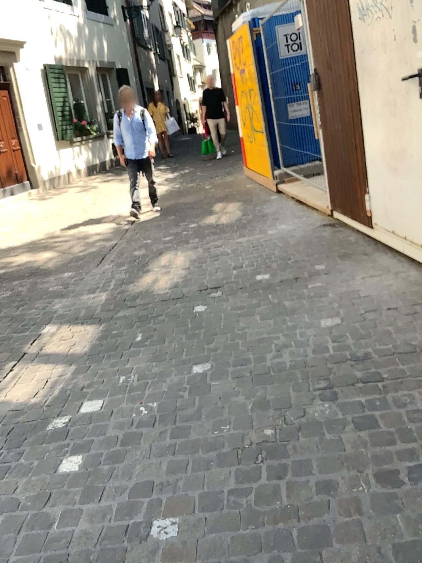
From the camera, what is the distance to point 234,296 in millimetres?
3803

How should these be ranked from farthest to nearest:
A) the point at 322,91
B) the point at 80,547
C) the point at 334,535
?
the point at 322,91 → the point at 80,547 → the point at 334,535

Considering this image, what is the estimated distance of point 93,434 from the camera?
247 centimetres

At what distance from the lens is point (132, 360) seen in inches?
124

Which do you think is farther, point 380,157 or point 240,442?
point 380,157

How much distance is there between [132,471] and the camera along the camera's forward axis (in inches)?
85.9

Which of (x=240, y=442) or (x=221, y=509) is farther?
(x=240, y=442)

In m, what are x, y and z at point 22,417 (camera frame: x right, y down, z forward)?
(-0.94, 0.67, 2.75)

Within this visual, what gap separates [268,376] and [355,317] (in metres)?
0.75

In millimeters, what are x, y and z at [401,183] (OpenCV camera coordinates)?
(1223, -628, 3516)

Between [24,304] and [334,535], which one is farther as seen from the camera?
[24,304]

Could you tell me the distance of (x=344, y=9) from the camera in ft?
12.6

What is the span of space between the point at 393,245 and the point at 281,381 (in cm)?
177

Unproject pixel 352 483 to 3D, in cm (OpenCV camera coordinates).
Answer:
(48, 69, 190)

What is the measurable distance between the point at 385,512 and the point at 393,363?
944 mm

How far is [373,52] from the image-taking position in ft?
11.4

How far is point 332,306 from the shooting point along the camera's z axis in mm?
3337

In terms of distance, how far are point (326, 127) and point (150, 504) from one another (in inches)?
138

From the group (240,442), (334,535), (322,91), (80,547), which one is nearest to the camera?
(334,535)

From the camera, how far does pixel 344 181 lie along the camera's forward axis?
179 inches

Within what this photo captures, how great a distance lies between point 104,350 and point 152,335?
0.31 m

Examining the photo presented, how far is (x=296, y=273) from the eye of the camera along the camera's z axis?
401 cm

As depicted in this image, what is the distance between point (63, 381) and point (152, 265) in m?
2.00
